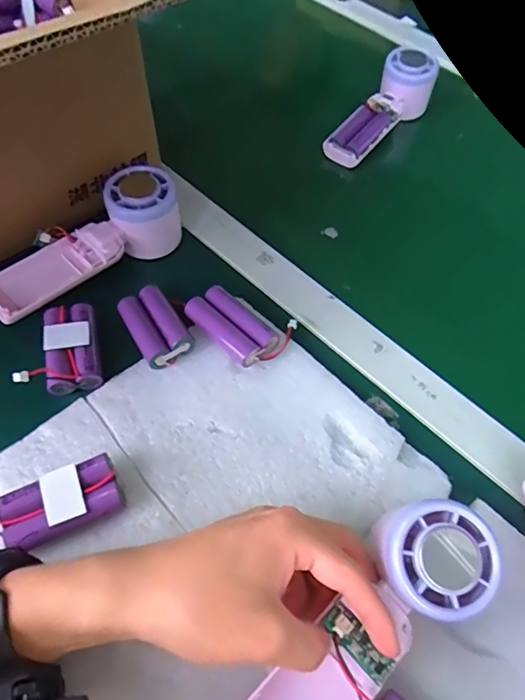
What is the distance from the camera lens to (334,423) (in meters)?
0.348

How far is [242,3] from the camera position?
2.661ft

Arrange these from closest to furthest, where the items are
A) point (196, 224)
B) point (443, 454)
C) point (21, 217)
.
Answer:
point (443, 454)
point (21, 217)
point (196, 224)

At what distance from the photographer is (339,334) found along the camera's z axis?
40.1 cm

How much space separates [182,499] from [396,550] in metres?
0.131

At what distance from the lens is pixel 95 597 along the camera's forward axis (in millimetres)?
218

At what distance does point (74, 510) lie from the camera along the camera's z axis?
11.15 inches

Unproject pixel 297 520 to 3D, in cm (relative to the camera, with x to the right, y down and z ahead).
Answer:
(1.7, 8.4, 25.0)

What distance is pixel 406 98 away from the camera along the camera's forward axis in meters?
0.554

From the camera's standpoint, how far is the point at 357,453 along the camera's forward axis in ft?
1.105

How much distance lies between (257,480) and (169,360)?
104mm

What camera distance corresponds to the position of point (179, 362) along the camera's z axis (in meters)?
0.364

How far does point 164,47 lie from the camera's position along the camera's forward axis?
0.785 metres

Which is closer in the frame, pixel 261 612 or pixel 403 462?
pixel 261 612

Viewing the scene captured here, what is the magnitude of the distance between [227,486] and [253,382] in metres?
0.075

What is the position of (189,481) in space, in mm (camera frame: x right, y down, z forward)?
(-46, 83, 321)

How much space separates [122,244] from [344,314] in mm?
186

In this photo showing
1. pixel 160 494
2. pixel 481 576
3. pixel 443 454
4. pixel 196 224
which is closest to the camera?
pixel 481 576

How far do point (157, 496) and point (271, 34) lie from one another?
0.906 m

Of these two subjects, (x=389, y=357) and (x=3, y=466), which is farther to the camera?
(x=389, y=357)

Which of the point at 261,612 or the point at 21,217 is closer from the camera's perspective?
the point at 261,612

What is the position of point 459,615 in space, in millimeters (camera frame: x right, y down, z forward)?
(94, 126, 242)

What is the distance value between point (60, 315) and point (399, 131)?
43.5 cm
